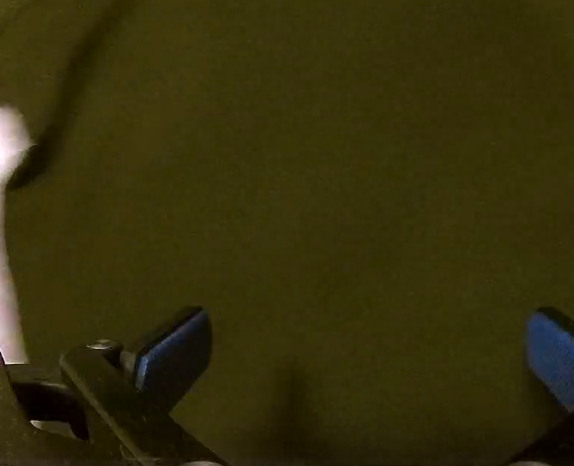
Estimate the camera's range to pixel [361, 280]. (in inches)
Its depth is about 8.7 in.
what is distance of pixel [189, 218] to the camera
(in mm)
258 mm, roughly.
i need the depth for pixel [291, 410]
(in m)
0.218 m from the camera.
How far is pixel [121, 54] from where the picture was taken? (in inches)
It's about 11.8 in away.
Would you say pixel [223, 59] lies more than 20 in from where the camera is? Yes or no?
no
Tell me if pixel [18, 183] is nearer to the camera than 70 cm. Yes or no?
yes
